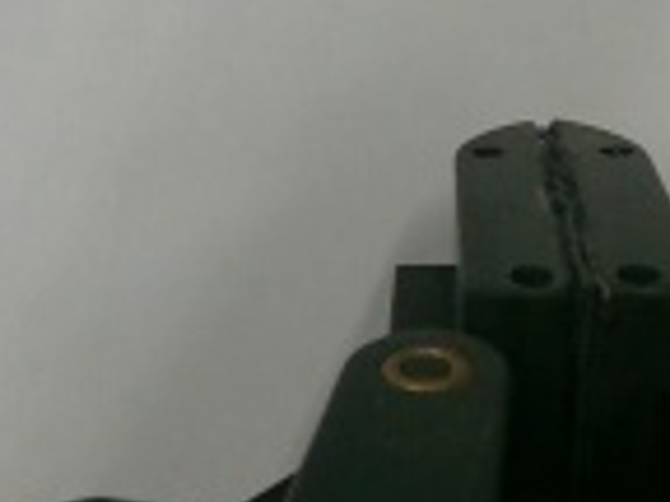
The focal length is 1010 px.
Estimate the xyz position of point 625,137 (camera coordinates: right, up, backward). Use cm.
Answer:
(3.2, 1.3, -10.9)

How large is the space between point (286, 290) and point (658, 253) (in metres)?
0.047

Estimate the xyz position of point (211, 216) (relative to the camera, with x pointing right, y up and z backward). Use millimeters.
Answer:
(-14, 4, -120)

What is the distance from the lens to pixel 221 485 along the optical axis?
4.40 inches

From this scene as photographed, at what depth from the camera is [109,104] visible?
127mm

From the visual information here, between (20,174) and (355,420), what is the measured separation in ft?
0.232

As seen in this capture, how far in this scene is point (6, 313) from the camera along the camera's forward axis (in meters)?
0.123

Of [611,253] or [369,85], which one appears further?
[369,85]

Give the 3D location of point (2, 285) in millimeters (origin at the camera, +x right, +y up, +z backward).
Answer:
(-38, -4, -124)

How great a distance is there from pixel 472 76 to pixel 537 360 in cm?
4.7

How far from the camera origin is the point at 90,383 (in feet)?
0.389

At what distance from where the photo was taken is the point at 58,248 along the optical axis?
12.4 cm

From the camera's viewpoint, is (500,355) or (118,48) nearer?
(500,355)

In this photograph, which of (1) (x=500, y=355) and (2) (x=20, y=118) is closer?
(1) (x=500, y=355)

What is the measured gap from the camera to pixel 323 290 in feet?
0.378

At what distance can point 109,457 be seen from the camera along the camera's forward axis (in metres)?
0.116

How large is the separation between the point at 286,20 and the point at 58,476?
5.9 centimetres

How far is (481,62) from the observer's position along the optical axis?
118 millimetres

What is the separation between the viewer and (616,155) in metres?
0.098
